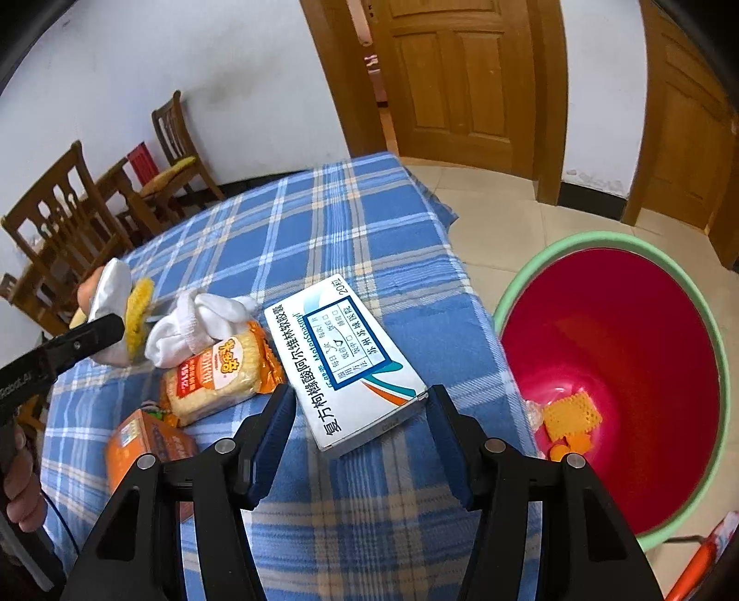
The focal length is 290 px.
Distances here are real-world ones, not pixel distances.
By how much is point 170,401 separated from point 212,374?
0.142 ft

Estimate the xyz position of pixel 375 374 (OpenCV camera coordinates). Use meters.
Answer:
(0.005, 0.025, 0.120)

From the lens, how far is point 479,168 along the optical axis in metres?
1.268

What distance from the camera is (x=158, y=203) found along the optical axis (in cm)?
120.6

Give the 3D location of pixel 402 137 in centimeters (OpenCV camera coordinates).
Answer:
(22.5, -100.7, 137.0)

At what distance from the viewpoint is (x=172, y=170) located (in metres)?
1.272

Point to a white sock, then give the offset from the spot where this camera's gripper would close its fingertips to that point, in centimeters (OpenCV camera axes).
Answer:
(194, 324), offset (-10.6, -3.2, 2.6)

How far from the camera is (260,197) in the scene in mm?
326

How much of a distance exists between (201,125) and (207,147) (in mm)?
174

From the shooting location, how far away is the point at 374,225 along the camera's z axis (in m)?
0.231

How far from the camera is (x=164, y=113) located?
112.8 centimetres

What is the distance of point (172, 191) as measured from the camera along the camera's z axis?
1271mm

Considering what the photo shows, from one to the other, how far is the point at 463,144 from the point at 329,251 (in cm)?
139.2

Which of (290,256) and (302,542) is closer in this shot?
(302,542)

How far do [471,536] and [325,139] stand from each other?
1492 millimetres

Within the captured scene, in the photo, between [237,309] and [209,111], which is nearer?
[237,309]

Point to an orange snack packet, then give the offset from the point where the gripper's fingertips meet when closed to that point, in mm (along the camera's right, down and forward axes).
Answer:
(221,370), offset (-82, -5, 19)

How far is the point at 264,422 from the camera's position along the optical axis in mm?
88

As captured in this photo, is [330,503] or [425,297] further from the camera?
[425,297]

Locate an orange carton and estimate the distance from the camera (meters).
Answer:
(138,439), 0.098 meters
